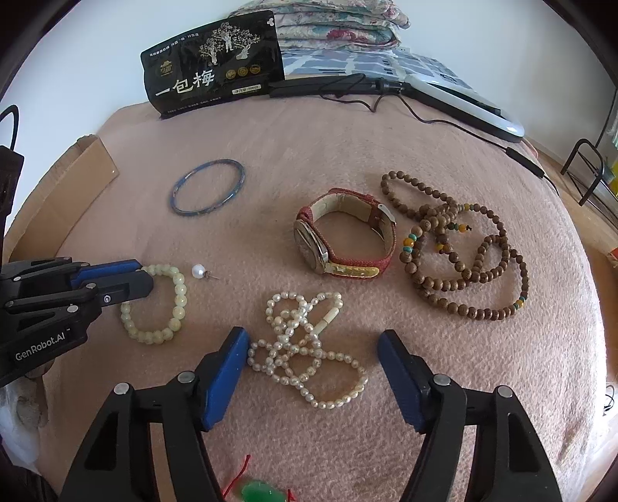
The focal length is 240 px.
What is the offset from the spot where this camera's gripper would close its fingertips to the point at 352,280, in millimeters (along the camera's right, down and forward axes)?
(23, -30, 4)

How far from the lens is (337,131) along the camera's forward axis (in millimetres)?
222

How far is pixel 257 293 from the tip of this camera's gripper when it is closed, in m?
0.039

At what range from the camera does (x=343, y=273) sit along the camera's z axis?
0.128 metres

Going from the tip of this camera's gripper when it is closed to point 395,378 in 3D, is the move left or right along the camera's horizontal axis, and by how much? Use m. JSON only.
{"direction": "right", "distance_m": 0.034}

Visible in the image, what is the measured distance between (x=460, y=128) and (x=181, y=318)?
38.5 cm

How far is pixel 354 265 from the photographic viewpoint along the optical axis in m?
0.122

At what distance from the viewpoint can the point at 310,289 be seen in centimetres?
13.2

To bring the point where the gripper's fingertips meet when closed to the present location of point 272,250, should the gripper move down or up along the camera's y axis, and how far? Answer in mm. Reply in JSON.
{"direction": "up", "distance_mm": 48}

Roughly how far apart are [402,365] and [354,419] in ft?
0.134

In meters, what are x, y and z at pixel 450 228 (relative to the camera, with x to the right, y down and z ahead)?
(0.098, -0.028, 0.145)

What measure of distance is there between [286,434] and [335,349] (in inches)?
1.99

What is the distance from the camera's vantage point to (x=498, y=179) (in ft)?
0.606

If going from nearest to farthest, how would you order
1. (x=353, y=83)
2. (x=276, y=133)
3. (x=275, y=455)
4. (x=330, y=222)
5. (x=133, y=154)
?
(x=275, y=455)
(x=330, y=222)
(x=276, y=133)
(x=133, y=154)
(x=353, y=83)

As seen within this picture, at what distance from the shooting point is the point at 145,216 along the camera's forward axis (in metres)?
0.172

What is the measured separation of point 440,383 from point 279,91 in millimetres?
371

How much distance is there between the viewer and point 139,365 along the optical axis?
0.109m

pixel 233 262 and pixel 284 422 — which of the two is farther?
pixel 233 262

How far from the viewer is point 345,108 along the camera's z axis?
257mm

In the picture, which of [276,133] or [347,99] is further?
[347,99]

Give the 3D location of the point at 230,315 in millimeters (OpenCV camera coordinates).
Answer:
(-45, 26, 125)

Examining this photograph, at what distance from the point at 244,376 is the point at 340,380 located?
0.159ft

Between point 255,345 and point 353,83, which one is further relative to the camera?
point 353,83

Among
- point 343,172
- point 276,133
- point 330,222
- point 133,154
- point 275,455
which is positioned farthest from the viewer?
point 133,154

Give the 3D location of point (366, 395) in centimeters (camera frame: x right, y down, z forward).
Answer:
(2.7, 6.2, 10.2)

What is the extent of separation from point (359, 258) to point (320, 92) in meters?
0.294

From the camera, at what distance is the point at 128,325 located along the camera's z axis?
0.121 metres
